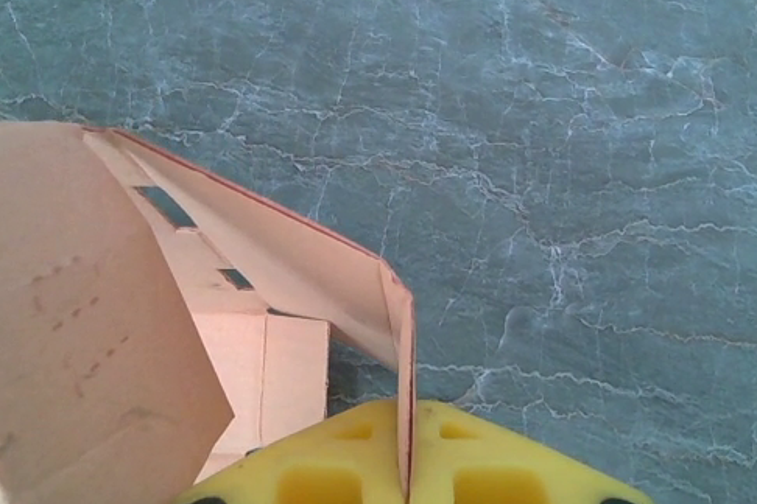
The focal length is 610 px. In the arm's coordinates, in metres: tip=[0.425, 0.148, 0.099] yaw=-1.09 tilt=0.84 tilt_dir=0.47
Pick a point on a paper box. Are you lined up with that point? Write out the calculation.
Paper box: pixel (49, 305)
Where the gripper would land if lowered straight down: (411, 442)
Offset right in the image ≈ -0.037 m
Offset up in the image ≈ 0.010 m
Image right, in the arm's axes = (cos(yaw), sin(yaw)) = (cos(-1.09), sin(-1.09)) = (0.462, -0.887)
Image up, in the arm's axes = (-sin(yaw), cos(yaw)) = (0.887, 0.462)
Move = offset right × image right + offset up × image up = -0.037 × (0.462, -0.887) + 0.010 × (0.887, 0.462) = (-0.008, 0.037) m
New position = tip + move = (0.425, 0.148) + (-0.008, 0.037) = (0.417, 0.185) m
Distance to move = √((-0.008)² + 0.037²) = 0.038 m
Lined up (within 0.02 m)? 0.038 ≥ 0.02, so no
